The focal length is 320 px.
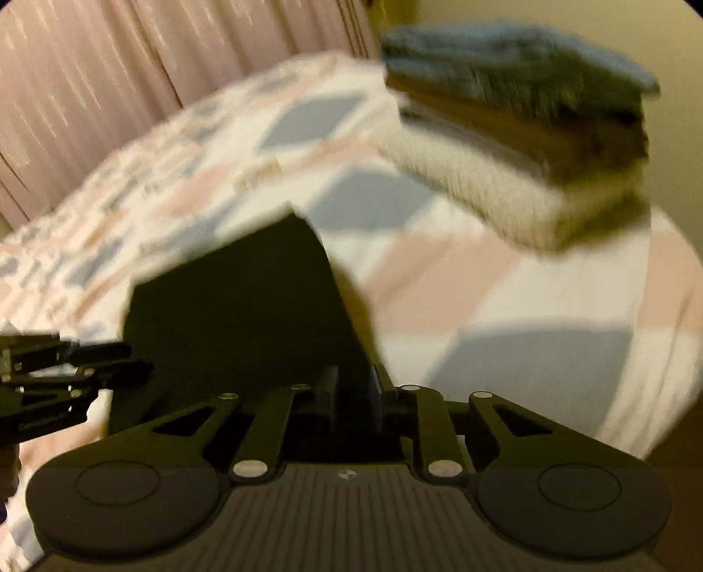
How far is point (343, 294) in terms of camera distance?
28.4cm

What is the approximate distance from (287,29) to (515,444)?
6.725 feet

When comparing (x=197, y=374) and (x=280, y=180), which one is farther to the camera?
(x=280, y=180)

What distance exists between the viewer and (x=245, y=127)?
560 millimetres

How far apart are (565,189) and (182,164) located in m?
0.740

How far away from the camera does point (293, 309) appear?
223 millimetres

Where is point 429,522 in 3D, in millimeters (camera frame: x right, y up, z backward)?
(13, -36, -42)

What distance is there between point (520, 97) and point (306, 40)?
187.2 cm

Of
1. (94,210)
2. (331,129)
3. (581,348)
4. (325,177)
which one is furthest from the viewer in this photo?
(94,210)

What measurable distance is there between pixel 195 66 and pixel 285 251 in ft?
5.894

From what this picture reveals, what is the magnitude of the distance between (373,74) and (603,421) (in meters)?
0.655

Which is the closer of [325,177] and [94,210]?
[325,177]

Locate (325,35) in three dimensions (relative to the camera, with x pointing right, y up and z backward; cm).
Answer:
(-11.8, 150.6, -147.6)

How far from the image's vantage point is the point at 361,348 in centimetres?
18.0

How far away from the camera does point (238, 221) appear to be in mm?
407

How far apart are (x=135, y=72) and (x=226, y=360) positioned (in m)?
1.921

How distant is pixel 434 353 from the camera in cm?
20.6

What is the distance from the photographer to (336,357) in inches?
6.97

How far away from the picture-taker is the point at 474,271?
10.17 inches

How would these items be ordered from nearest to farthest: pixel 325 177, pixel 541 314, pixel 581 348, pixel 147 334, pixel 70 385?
pixel 70 385, pixel 581 348, pixel 541 314, pixel 147 334, pixel 325 177

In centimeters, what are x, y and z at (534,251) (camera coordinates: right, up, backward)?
(16.8, 4.0, -25.9)

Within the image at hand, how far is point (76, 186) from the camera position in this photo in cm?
146.4
